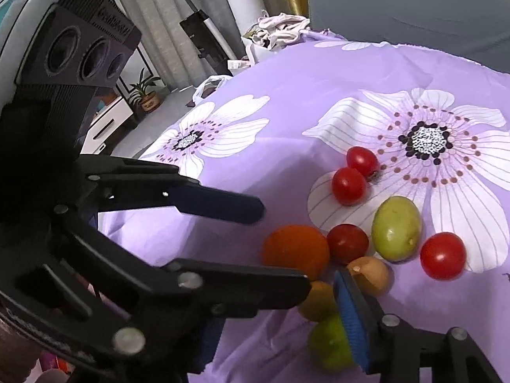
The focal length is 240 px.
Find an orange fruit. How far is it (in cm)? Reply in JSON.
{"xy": [301, 247], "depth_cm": 13.8}
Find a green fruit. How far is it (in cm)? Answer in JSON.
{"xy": [397, 226], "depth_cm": 13.7}
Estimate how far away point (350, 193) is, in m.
0.180
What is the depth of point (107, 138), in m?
1.525
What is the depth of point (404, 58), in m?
0.326
